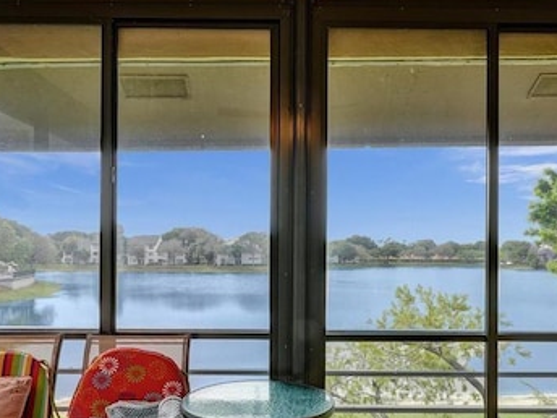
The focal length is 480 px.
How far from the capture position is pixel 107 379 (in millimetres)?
2151

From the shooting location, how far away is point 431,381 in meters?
2.68

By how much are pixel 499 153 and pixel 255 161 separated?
1.31 meters

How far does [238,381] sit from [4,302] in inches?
53.4

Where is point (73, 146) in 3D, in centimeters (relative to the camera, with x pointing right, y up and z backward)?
(-110, 33, -261)

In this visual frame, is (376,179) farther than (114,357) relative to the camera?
Yes

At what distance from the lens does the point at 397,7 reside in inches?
104

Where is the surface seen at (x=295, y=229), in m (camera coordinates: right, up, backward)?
(0.09, -0.11, -2.50)

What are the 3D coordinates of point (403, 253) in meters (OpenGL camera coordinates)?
(0.69, -0.25, -2.68)

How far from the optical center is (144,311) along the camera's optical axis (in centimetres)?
255

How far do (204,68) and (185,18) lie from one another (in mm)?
262

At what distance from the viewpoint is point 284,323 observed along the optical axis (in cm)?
248

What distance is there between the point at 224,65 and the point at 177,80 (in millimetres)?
268

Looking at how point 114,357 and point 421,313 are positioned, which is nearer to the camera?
point 114,357

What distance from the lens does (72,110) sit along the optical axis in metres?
2.63

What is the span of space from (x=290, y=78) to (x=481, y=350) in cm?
176

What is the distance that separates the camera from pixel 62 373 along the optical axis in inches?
96.0

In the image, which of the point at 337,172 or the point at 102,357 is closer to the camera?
the point at 102,357

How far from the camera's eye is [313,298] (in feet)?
8.16

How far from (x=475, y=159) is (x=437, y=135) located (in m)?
0.24

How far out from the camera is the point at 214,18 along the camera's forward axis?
2624 mm
